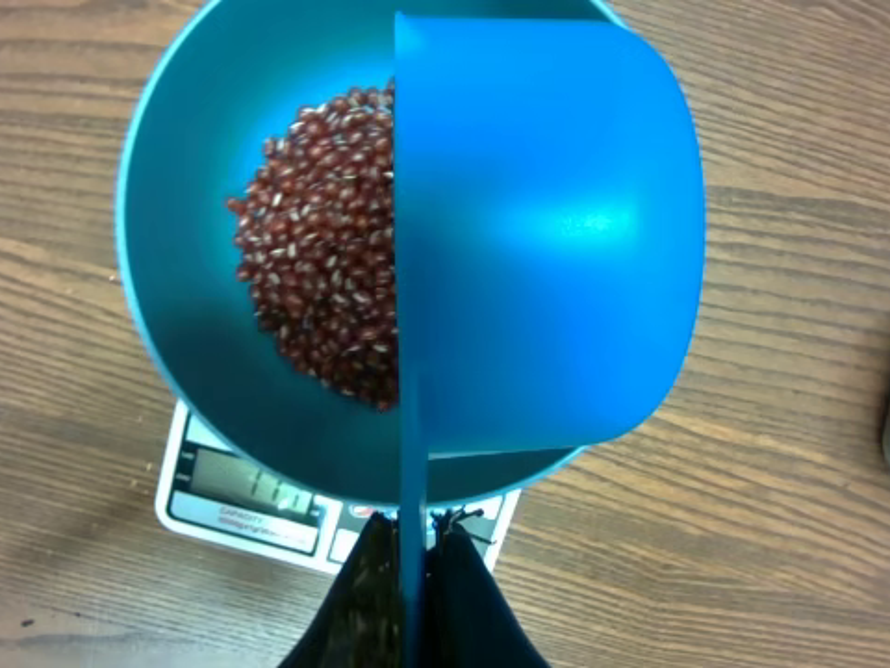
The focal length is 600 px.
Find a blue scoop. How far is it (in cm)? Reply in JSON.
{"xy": [547, 244], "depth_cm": 8.7}
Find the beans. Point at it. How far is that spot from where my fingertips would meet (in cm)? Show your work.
Where the fingertips would meet: at (429, 552), depth ≈ 9.5 cm
Beans: at (316, 244), depth ≈ 21.7 cm
Forward = object depth - fingertip depth = 21.7 - 9.5 = 12.2 cm
Right of the fingertips ≈ -4.1 cm
Down from the fingertips ≈ -6.6 cm
Straight-line distance = sqrt(forward^2 + right^2 + down^2) = sqrt(12.2^2 + (-4.1)^2 + (-6.6)^2) = 14.5 cm
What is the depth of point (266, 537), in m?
0.26
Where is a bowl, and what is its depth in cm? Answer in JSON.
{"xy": [167, 262], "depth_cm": 18.4}
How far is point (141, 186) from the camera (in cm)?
17.2
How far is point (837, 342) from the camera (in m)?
0.29
